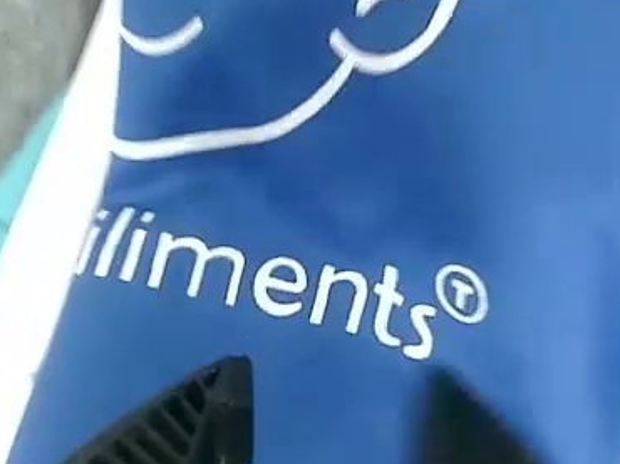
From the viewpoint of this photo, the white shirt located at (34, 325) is 20 cm away.
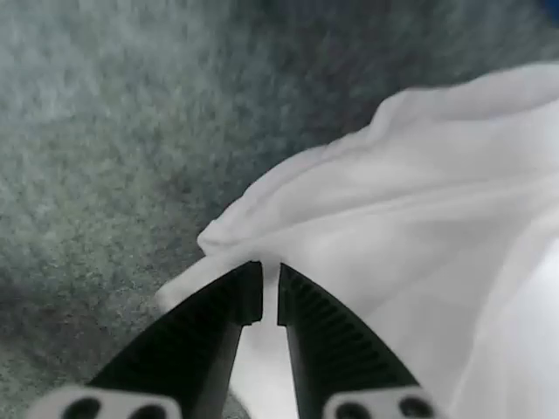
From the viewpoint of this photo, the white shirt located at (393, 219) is 14 cm away.
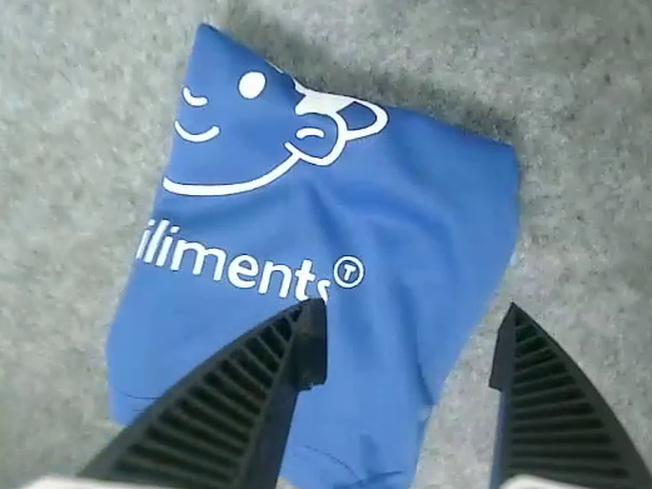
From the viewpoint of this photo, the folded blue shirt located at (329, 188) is 22 cm away.
